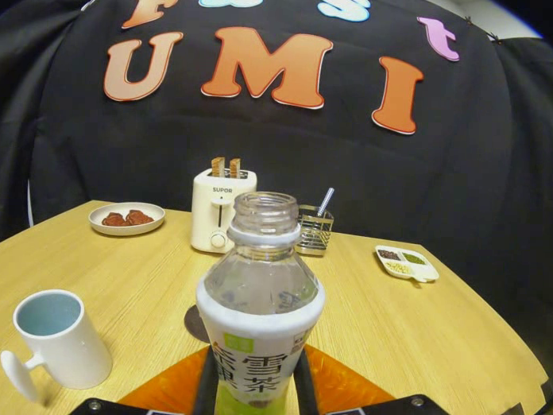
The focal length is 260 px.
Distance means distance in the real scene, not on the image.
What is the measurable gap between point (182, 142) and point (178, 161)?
2.64 inches

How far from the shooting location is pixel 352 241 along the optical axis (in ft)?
2.34

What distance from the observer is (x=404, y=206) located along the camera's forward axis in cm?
75.2

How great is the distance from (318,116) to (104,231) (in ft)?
2.12

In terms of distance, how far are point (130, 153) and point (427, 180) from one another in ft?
3.10

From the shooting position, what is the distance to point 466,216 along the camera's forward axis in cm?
72.8

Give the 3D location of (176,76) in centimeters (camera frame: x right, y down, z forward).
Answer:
(-28.9, -47.3, 66.4)

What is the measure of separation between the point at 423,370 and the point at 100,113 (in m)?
1.10

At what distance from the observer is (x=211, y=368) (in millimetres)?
103

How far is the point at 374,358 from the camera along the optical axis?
250 millimetres

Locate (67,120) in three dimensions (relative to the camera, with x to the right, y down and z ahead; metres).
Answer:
(-0.772, -0.423, 0.698)

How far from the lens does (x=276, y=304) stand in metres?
0.09

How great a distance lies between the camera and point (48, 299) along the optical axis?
160 millimetres

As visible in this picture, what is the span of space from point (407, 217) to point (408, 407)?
0.80 meters

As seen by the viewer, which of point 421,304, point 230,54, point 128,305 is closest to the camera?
point 128,305

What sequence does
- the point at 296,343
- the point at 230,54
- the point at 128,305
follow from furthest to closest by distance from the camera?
the point at 230,54 → the point at 128,305 → the point at 296,343

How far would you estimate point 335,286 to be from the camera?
17.02 inches

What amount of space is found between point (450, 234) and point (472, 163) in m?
0.30

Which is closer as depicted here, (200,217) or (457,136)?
(200,217)

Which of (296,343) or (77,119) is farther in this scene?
(77,119)

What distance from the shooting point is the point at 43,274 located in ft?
0.99

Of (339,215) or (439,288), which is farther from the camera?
(339,215)

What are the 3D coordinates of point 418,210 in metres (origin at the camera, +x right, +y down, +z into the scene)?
(0.457, -0.004, 0.754)
